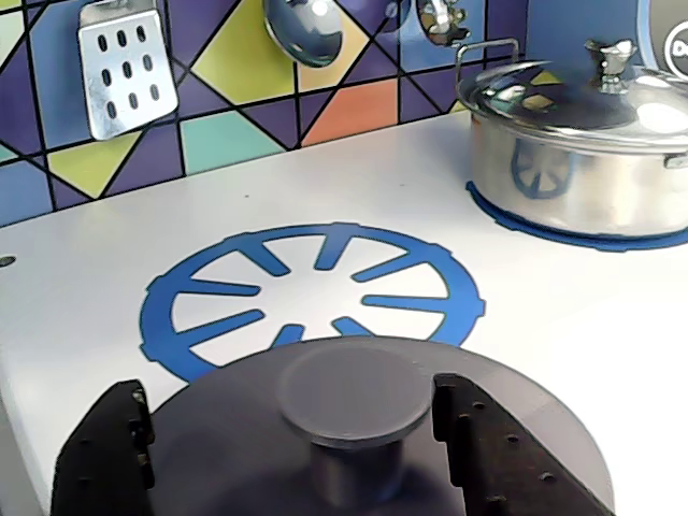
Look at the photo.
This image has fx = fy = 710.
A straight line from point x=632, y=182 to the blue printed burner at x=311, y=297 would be 10.6 cm long.
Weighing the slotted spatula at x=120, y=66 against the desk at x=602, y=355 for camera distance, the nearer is the desk.
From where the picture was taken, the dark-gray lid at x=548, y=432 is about 14.6 cm away.
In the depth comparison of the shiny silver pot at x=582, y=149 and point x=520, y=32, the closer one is the shiny silver pot at x=582, y=149.
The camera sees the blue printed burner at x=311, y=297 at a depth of 20.4 cm.
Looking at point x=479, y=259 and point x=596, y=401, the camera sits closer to point x=596, y=401.
